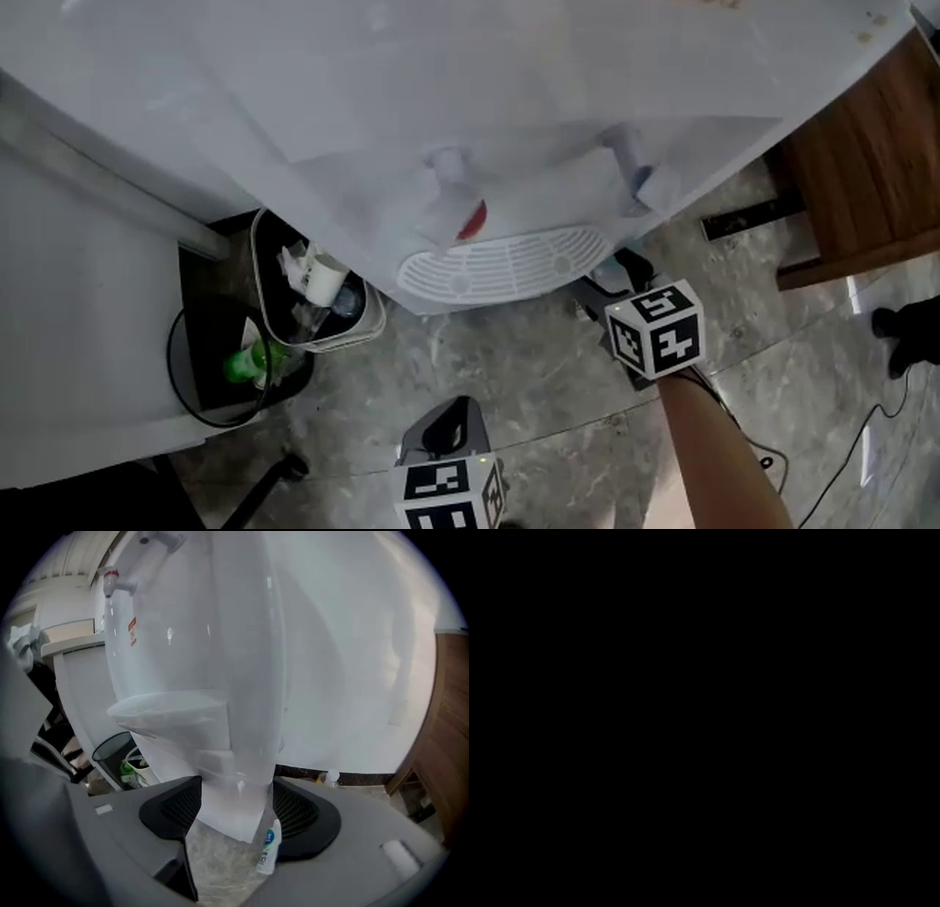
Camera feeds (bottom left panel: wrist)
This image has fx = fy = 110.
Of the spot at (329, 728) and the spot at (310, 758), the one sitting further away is the spot at (310, 758).
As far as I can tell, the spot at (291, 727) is 34.5 cm from the camera.
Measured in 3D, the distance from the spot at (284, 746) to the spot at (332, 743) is 17.6 cm.
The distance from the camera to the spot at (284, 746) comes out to 38.9 cm.
